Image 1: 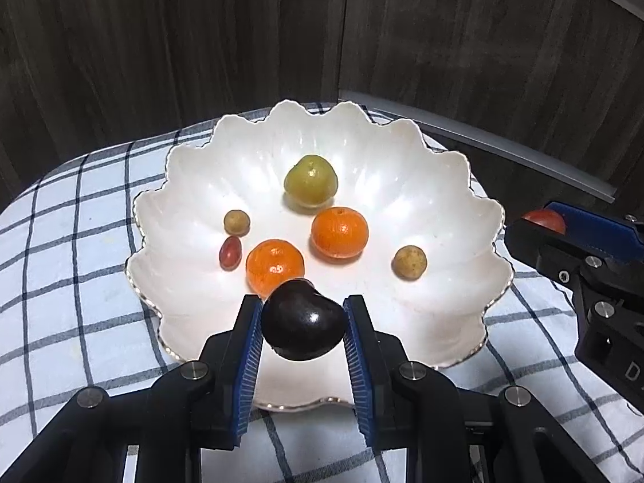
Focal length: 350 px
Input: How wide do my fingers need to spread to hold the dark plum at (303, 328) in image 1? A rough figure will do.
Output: 3 centimetres
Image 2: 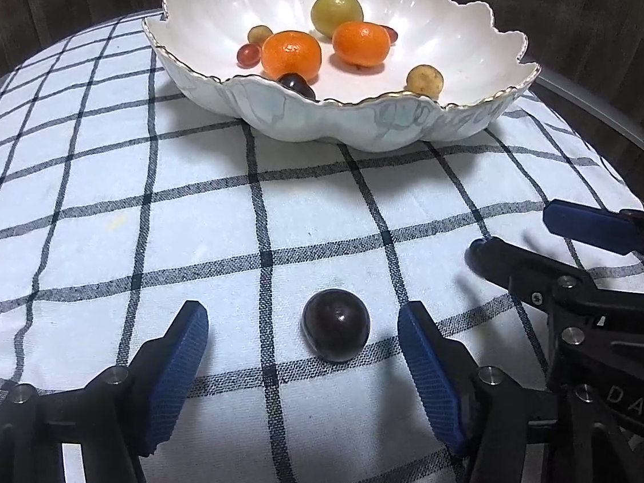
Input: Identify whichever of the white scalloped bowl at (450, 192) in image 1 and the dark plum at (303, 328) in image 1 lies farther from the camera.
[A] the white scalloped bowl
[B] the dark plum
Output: [A]
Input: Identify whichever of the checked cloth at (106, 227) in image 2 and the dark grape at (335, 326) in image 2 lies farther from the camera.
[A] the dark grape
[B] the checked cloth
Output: [B]
